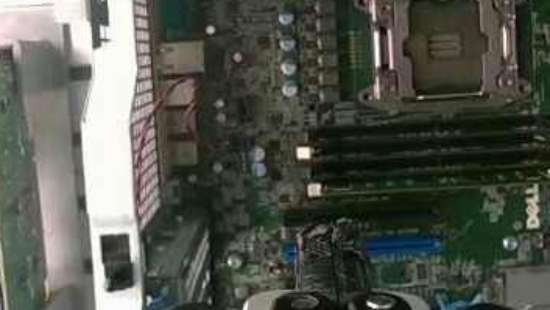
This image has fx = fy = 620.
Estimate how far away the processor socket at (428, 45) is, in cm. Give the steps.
Physical size ≈ 8.2 cm
Endpoints: (374, 47), (514, 43)
Apparent size = √((514 − 374)² + (47 − 43)²) = 140 px
Distance from the camera = focal length × physical size / apparent size = 620 × 8.2 / 140 = 36.3 cm
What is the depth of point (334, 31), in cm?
35.6
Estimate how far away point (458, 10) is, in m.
0.357
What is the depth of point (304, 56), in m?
0.357
